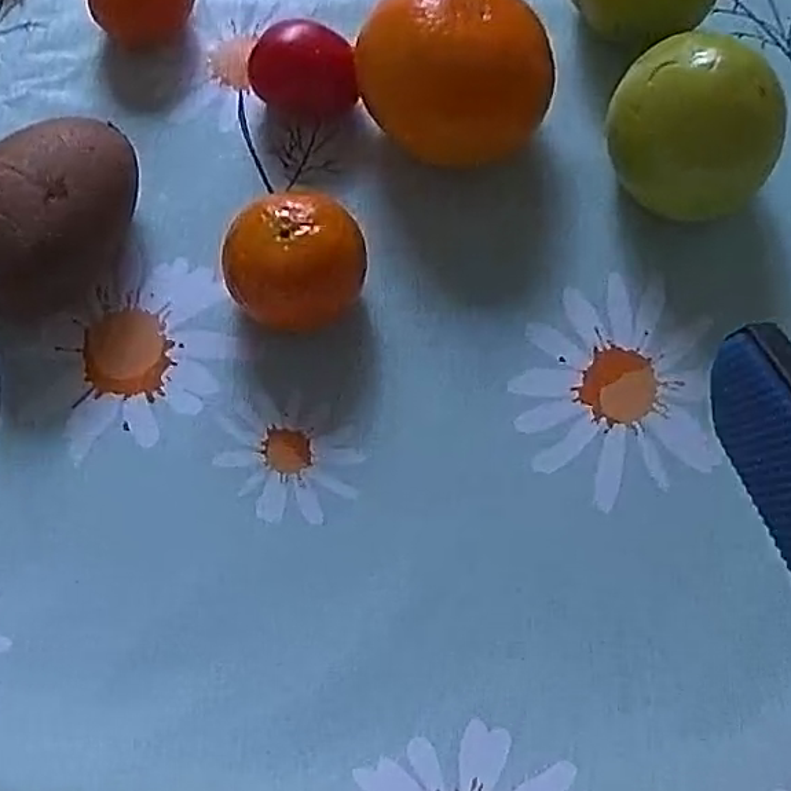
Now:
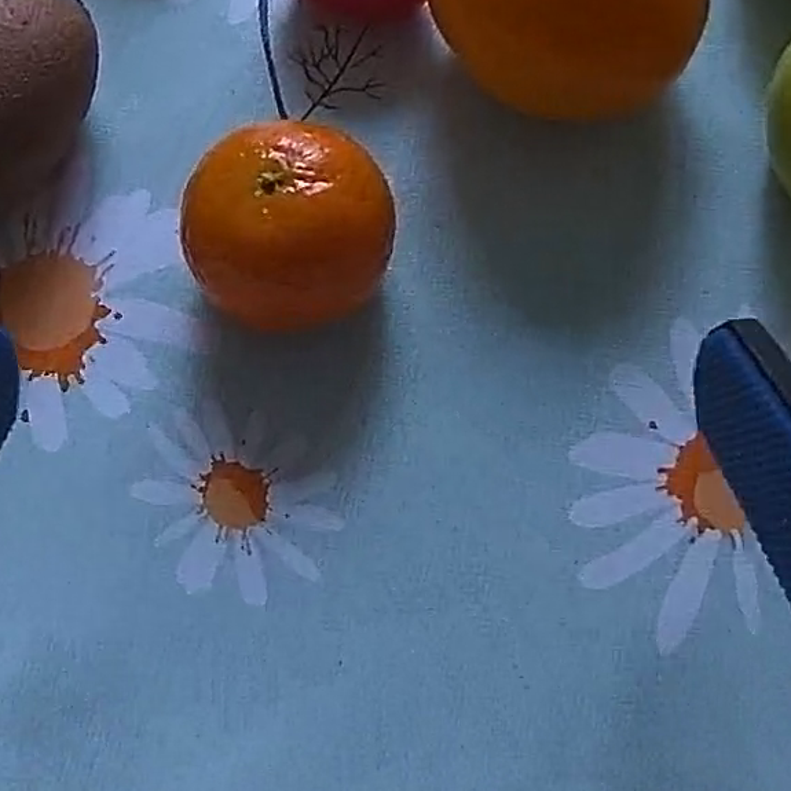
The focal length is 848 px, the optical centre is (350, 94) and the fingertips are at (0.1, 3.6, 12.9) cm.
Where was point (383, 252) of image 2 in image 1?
[361, 272]
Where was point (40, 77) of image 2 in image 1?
[109, 185]
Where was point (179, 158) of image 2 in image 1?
[209, 230]
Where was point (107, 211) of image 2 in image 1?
[158, 275]
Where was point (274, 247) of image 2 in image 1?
[291, 280]
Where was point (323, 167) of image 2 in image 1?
[316, 218]
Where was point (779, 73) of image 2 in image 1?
[610, 110]
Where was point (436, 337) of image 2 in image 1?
[405, 323]
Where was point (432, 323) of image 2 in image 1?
[400, 314]
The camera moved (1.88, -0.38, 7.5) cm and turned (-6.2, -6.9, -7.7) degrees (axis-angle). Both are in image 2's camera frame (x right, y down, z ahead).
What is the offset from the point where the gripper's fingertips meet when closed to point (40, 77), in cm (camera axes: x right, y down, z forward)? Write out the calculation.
Match in image 1: (109, 185)
Lens distortion: small
Corrected for the turn = (109, 185) rotated by (6.2, 6.9, 7.7) degrees = (213, 67)
Disparity in x = 213 - 40 = 173 px
Pixels from centre = 213 - 350 = -137 px
Depth = (focal length × move right - pixels from centre × move ahead) / disparity = (848 × 1.88 - (-137) × 7.5) / 173 = (1594.24 - (-1027.5)) / 173 = 2621.74 / 173 = 15.2 cm
Right of the camera ≈ -5.8 cm
Down from the camera ≈ -0.3 cm
From the fingertips = (right, down, depth) - fingertips = (-5.8, -0.3, 15.2) - (0.1, 3.6, 12.9) = (-5.9, -3.9, 2.3) cm
Between the fingers? no
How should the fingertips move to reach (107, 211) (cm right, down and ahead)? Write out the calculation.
Match in image 1: (158, 275)
Lens distortion: small
Corrected for the turn = (158, 275) rotated by (6.2, 6.9, 7.7) degrees = (249, 159)
Disparity in x = 249 - 107 = 142 px
Pixels from centre = 249 - 350 = -101 px
Depth = (focal length × move right - pixels from centre × move ahead) / disparity = (848 × 1.88 - (-101) × 7.5) / 142 = (1594.24 - (-757.5)) / 142 = 2351.74 / 142 = 16.6 cm
Right of the camera ≈ -4.9 cm
Down from the camera ≈ 2.3 cm
From the fingertips = (right, down, depth) - fingertips = (-4.9, 2.3, 16.6) - (0.1, 3.6, 12.9) = (-5.0, -1.3, 3.7) cm
Between the fingers? no
